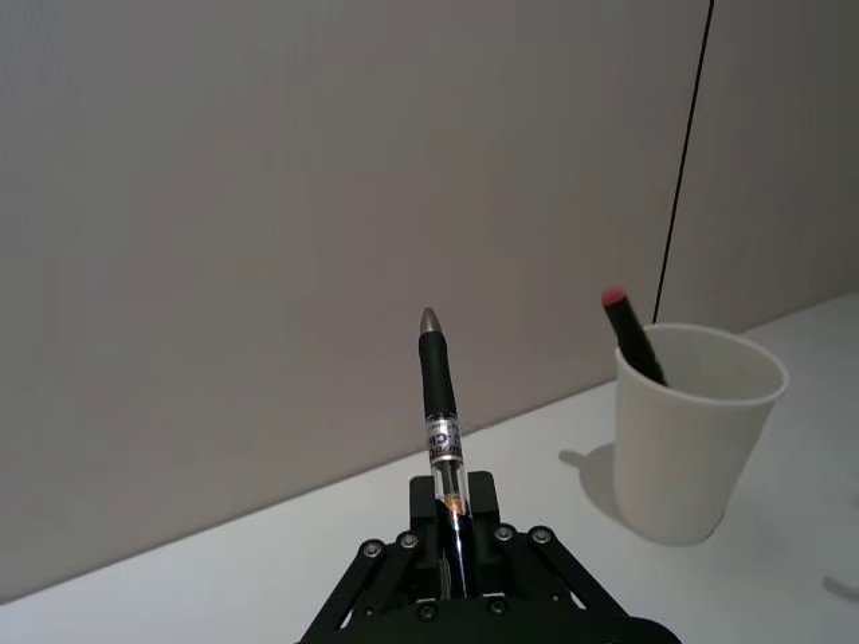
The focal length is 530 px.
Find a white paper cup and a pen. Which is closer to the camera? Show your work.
White paper cup: pixel (687, 436), depth ≈ 26.6 cm
Pen: pixel (439, 403), depth ≈ 17.8 cm
Depths: 17.8 < 26.6
Closer: pen
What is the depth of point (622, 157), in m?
0.411
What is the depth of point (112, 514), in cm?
29.5
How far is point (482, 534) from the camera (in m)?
0.147
